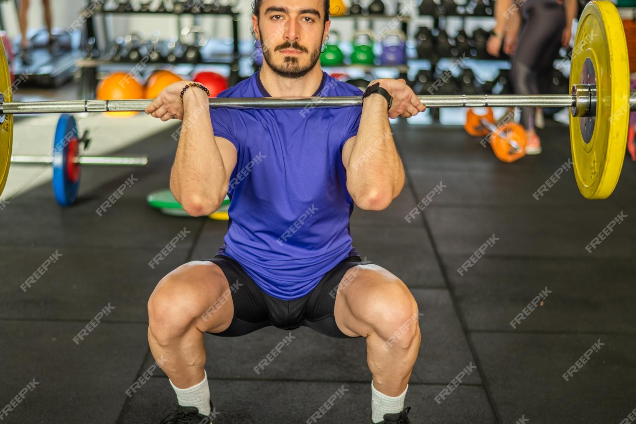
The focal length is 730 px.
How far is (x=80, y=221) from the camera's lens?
10.8 feet

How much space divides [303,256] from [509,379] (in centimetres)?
77

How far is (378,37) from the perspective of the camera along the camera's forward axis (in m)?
6.54

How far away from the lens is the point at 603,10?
1.67m

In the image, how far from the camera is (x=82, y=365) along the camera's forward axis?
211cm

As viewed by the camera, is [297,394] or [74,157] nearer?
[297,394]

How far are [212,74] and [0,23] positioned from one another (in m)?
2.88

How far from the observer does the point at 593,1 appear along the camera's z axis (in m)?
1.71

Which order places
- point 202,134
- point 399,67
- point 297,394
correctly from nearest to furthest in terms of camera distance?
point 202,134, point 297,394, point 399,67

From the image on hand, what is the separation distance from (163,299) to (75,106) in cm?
62

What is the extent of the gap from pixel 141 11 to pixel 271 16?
4.10 metres

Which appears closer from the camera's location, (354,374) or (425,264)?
(354,374)

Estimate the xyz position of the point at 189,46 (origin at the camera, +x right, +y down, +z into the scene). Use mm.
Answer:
(-970, -1242, 5506)

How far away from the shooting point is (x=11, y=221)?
327 centimetres

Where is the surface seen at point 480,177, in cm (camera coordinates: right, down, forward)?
(90, -19, 408)

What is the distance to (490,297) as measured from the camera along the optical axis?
260cm

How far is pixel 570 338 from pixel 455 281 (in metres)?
0.53

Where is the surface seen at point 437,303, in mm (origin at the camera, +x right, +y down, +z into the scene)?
(415, 318, 2546)

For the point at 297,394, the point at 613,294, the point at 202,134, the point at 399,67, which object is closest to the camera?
the point at 202,134

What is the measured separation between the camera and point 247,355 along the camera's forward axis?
218cm

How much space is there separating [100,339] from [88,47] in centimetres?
385

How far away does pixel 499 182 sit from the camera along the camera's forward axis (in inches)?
157

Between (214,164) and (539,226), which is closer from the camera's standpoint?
(214,164)
